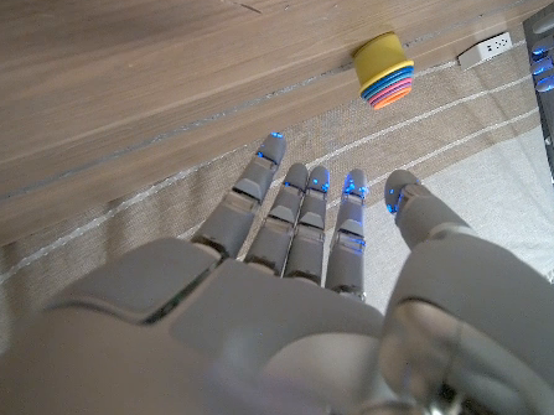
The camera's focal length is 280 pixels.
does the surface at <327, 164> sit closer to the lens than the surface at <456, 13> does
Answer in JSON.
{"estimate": false}
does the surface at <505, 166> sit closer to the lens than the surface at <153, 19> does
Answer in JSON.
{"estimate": false}
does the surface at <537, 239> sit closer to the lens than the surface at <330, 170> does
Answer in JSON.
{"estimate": false}
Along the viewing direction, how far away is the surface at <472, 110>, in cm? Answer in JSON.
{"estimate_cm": 78.5}
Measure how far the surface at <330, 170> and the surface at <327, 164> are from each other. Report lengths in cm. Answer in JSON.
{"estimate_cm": 1.6}
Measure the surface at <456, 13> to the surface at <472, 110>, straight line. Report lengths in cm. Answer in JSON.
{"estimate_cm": 52.1}
